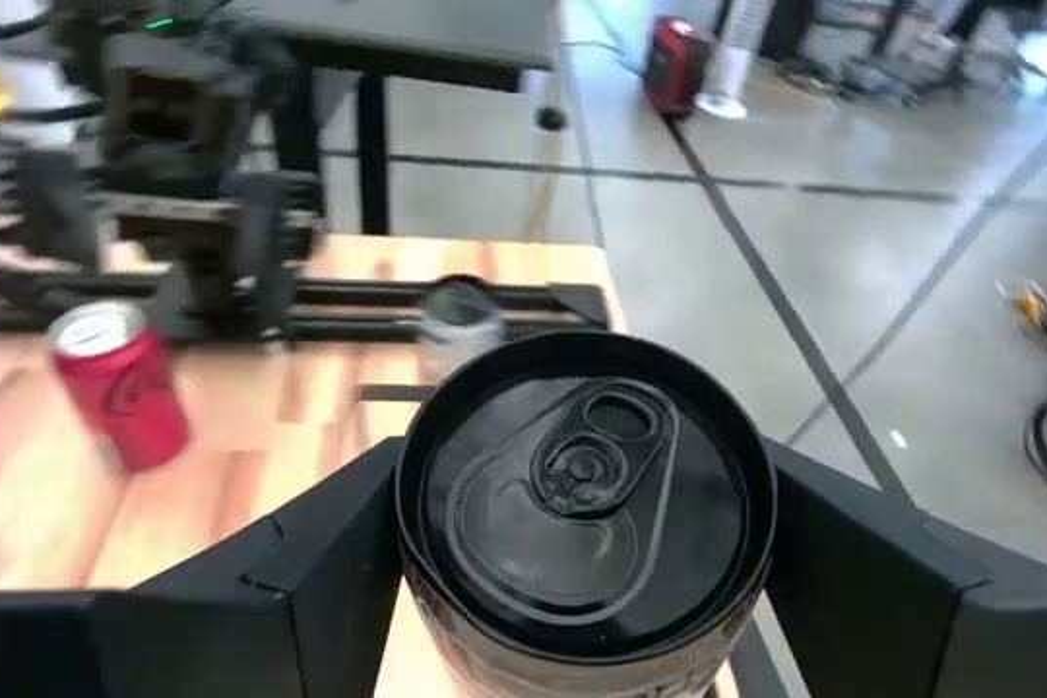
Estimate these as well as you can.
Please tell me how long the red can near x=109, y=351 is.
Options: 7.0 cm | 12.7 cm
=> 12.7 cm
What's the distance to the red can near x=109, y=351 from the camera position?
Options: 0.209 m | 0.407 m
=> 0.407 m
